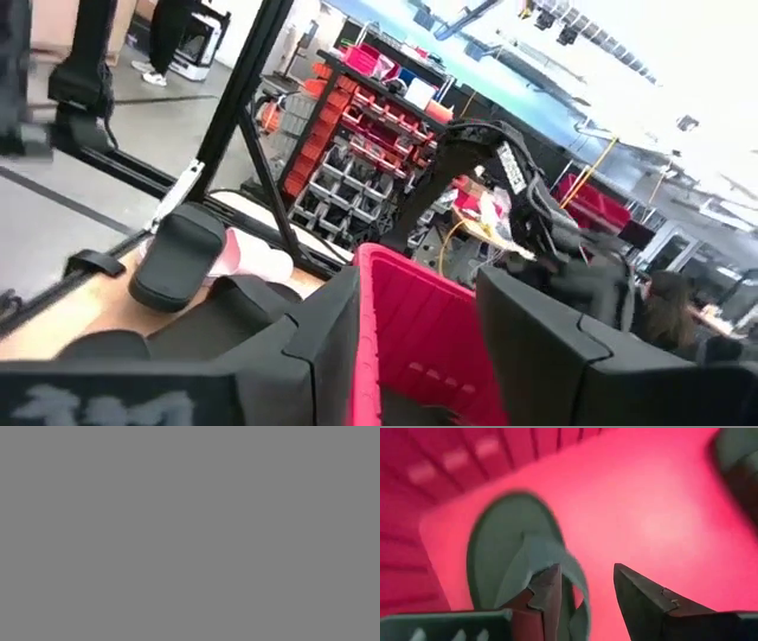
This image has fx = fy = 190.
- tool-frame planar gripper move to the black thong slide located at (x=522, y=570): 5.4 centimeters to the left, then 3.2 centimeters down
